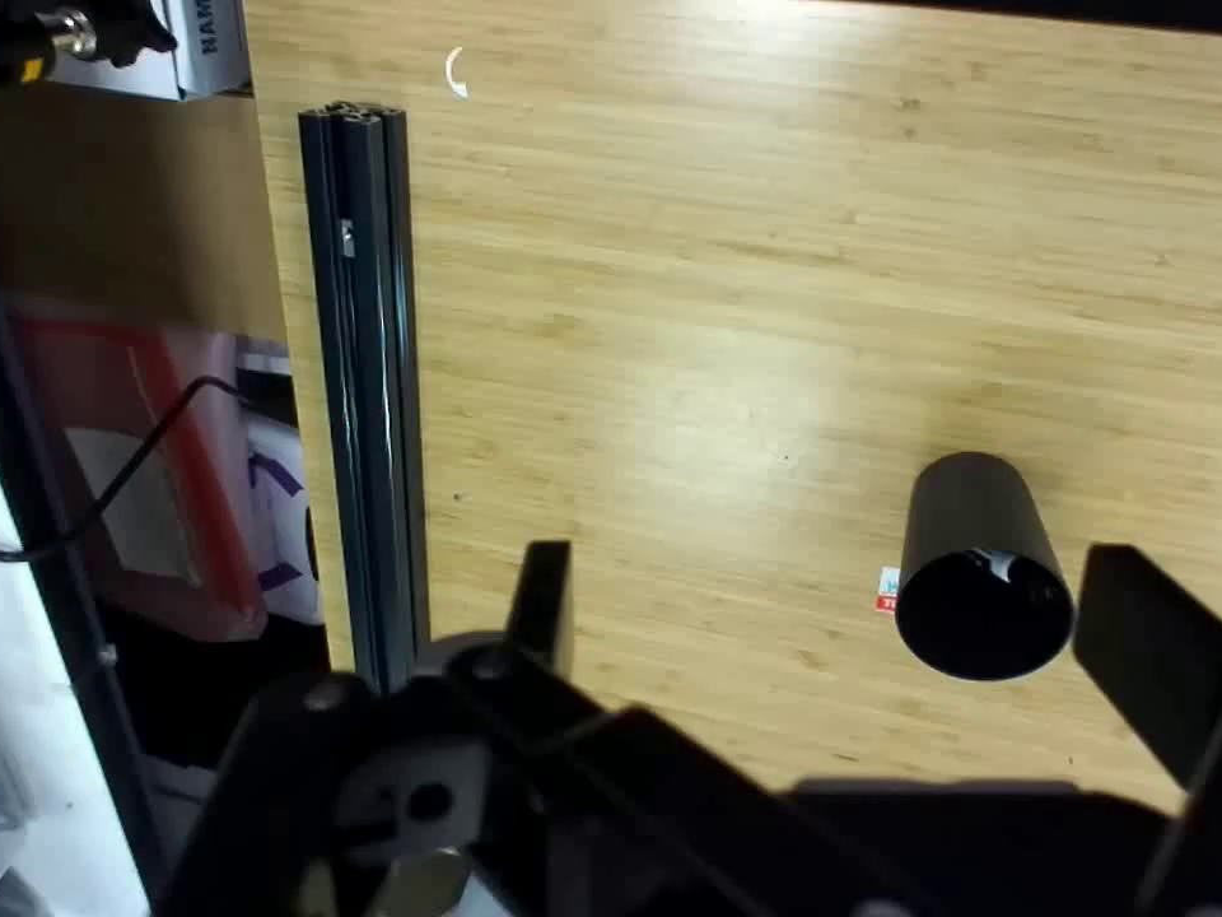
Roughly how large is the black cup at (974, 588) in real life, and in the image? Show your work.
True size ≈ 13.3 cm
Endpoints: (928, 466), (1009, 677)
Size in the image = sqrt((1009 - 928)^2 + (677 - 466)^2) = 226 px
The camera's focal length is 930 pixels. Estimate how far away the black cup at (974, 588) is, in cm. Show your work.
Distance from the camera = focal length * true size / size in the image = 930 * 13.3 / 226 = 54.7 cm
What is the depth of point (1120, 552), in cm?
15.0
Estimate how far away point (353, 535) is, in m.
0.677
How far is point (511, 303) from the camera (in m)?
0.600
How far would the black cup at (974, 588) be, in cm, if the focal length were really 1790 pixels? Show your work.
Distance from the camera = focal length * true size / size in the image = 1790 * 13.3 / 226 = 105.3 cm
